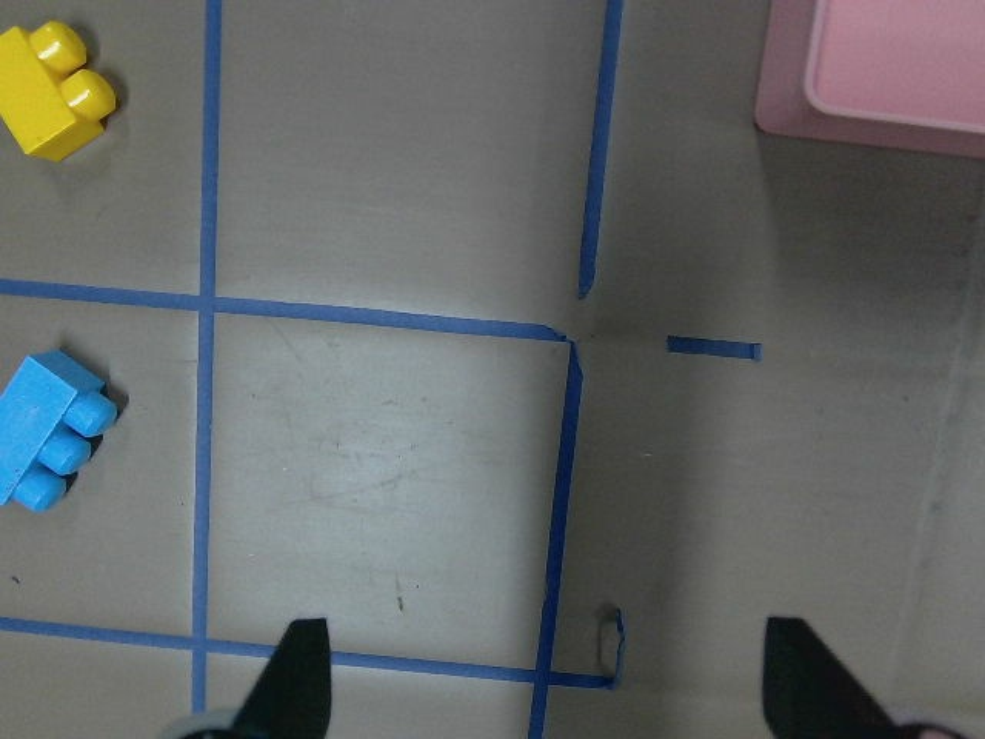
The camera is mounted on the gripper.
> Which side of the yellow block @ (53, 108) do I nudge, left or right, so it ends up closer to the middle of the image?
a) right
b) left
b) left
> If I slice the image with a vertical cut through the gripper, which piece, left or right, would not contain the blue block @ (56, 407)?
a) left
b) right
b) right
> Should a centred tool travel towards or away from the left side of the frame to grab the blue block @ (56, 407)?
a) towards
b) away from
a) towards
